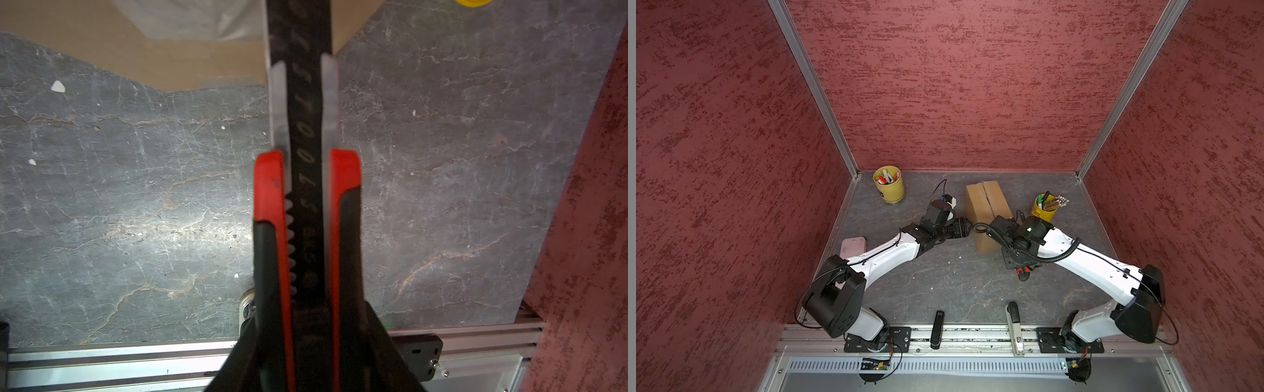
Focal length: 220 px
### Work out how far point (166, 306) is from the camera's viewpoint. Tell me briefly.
It's roughly 9.2 in from the lens.

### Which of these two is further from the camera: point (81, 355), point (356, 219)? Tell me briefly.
The farther one is point (81, 355).

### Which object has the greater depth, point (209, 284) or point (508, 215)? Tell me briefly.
That would be point (508, 215).

